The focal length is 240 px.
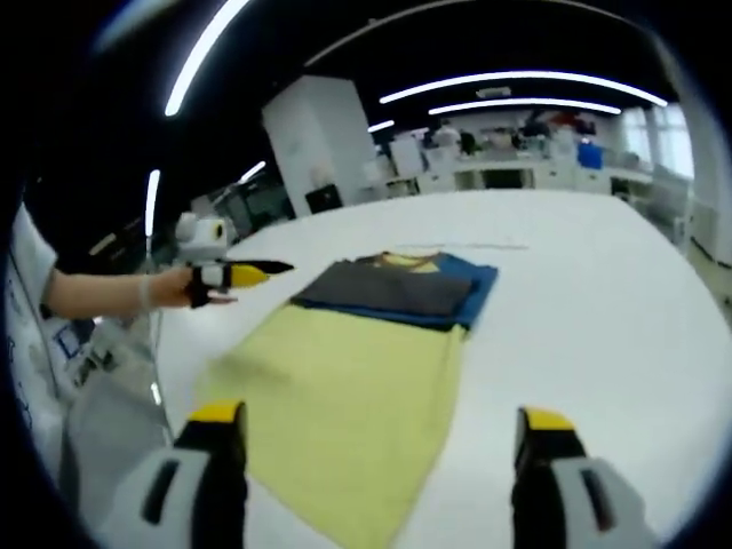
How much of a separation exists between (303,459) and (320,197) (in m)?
2.826

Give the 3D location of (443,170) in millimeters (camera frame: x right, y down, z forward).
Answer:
(655, -1203, 2077)

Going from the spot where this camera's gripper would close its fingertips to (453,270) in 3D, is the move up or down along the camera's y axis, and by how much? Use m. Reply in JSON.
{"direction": "up", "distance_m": 0.093}

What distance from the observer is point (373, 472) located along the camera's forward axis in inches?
6.02

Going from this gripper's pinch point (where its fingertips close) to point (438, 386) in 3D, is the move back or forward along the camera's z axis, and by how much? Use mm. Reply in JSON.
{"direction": "forward", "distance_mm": 80}

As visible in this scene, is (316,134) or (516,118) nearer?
(316,134)

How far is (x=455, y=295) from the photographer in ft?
0.997

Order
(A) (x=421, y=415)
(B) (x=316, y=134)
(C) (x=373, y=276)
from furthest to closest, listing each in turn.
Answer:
(B) (x=316, y=134), (C) (x=373, y=276), (A) (x=421, y=415)

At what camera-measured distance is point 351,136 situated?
280.6 centimetres

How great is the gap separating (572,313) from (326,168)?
9.826ft

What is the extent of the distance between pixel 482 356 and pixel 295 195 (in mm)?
3447

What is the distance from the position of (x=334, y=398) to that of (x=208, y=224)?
0.304 m

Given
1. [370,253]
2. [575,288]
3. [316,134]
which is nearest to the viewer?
[575,288]

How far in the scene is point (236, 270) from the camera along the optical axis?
28.0 centimetres

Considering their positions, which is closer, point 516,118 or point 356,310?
point 356,310

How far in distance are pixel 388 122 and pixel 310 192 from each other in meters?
3.364

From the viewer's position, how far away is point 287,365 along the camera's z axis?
0.292 meters

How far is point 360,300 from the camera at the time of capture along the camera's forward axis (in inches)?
14.40

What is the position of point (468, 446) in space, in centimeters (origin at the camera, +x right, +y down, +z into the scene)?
(7.2, 12.0, 15.0)

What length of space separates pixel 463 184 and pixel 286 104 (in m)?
2.571

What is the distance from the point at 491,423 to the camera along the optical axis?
0.159 metres

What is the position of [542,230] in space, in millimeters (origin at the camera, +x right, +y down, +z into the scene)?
(370, -140, 429)

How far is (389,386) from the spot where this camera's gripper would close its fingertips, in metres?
0.105

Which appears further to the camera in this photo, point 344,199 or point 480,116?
point 480,116

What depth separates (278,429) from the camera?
0.687 ft

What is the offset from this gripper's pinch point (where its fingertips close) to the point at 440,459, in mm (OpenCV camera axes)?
(39, 73, 22)

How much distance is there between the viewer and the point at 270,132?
105.88 inches
